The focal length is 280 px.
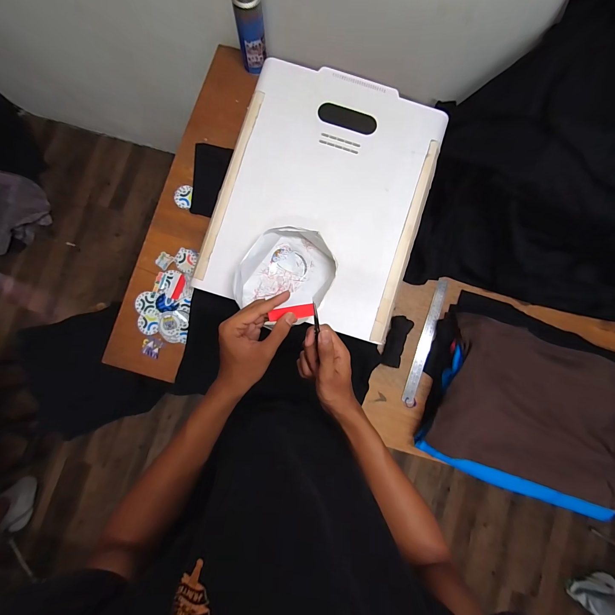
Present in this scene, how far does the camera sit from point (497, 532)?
1447 millimetres

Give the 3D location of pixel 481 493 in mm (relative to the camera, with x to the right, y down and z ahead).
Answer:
(882, 945, 1437)

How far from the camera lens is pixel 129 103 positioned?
59.10 inches

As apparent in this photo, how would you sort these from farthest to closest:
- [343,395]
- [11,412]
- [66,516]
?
1. [66,516]
2. [11,412]
3. [343,395]

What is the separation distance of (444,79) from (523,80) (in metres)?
0.218

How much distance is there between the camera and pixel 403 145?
57.6 centimetres

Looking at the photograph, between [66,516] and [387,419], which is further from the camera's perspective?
[66,516]

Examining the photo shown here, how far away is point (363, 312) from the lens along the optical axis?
559mm

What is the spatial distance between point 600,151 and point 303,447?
25.74 inches

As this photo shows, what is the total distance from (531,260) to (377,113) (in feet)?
1.451

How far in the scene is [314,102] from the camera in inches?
22.85

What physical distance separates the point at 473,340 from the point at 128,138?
1.957 meters

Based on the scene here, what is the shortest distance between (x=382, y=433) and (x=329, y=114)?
2.391 feet

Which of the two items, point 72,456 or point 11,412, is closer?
point 11,412

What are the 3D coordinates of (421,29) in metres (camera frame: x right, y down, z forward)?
(0.247, -0.605, 0.616)

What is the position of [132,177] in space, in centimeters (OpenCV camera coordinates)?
(-97.1, -71.9, 156.7)

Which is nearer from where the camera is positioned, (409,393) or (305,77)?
(305,77)

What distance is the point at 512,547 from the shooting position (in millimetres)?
1448

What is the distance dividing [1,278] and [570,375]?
2421 millimetres

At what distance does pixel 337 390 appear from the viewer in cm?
38.7

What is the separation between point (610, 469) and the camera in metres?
0.655

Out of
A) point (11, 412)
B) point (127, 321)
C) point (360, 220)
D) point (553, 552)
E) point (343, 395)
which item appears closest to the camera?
point (343, 395)

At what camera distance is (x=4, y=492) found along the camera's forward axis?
3.879ft
